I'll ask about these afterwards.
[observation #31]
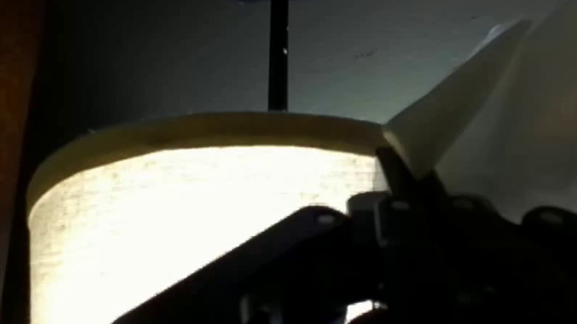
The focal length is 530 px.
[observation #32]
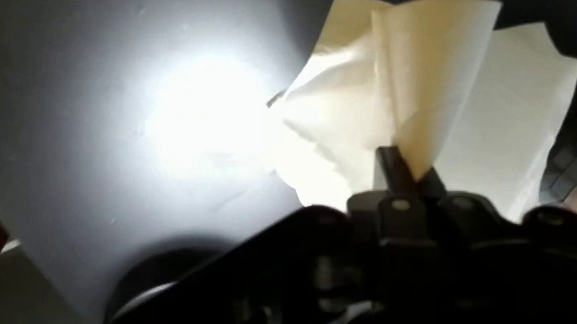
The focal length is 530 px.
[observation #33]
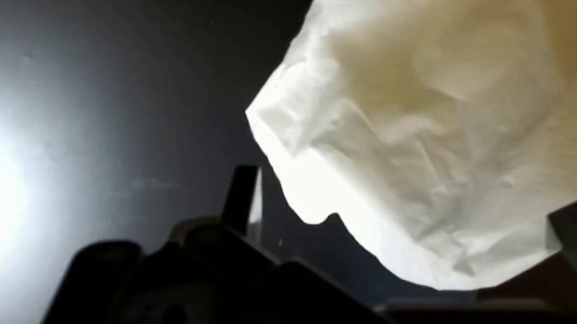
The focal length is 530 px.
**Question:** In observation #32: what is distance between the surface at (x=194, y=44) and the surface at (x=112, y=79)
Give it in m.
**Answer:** 0.052 m.

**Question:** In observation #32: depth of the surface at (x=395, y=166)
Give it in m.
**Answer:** 0.152 m.

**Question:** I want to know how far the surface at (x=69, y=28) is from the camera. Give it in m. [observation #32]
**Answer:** 0.284 m.

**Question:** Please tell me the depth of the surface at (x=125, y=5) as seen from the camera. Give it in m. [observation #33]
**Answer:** 0.227 m.

